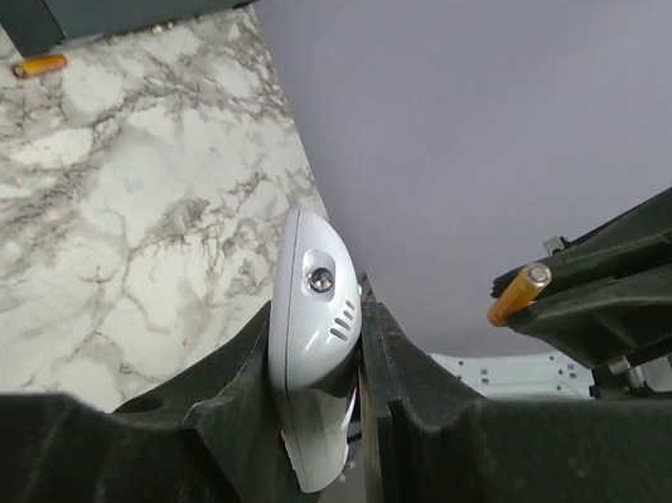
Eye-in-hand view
The distance from the camera to the remote at (313, 303) is 10.6 cm.
The point at (183, 140) appears at a camera distance of 50.3 cm.
Of the point at (283, 81) and the point at (509, 309), the more distant from the viewpoint is the point at (283, 81).
Seen from the camera, of the point at (256, 401) and the point at (612, 1) the further one is the point at (612, 1).
The depth of the point at (281, 146) is 71.1 cm.
Measured in 3D, the distance from the remote at (313, 303) to the point at (164, 107) is 44.2 cm.
